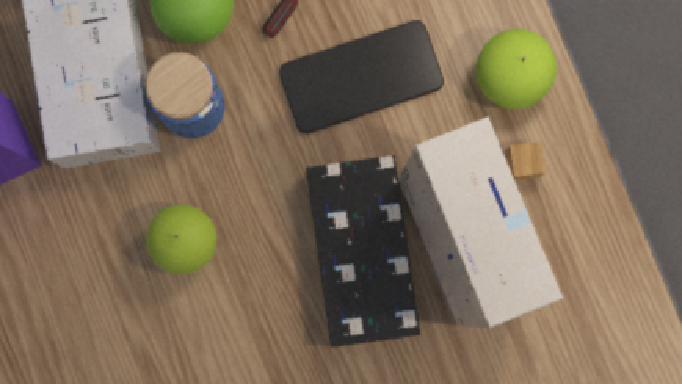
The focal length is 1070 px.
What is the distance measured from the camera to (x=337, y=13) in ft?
3.582

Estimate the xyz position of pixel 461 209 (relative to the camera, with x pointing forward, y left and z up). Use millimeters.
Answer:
(854, -96, -14)

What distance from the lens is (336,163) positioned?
1036 mm

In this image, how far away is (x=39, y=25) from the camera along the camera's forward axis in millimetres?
1023

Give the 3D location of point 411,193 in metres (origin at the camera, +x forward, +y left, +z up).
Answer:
(1.009, -0.067, -0.002)

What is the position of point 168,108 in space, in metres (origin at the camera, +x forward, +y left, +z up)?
(0.969, 0.156, 0.075)

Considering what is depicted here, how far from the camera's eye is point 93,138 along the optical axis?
101.1 cm

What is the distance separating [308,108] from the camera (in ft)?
3.516

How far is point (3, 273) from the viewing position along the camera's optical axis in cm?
105.7

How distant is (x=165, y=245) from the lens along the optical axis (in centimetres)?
100.1

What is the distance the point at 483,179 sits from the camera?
0.857m

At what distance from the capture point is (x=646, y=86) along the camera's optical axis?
67.13 inches
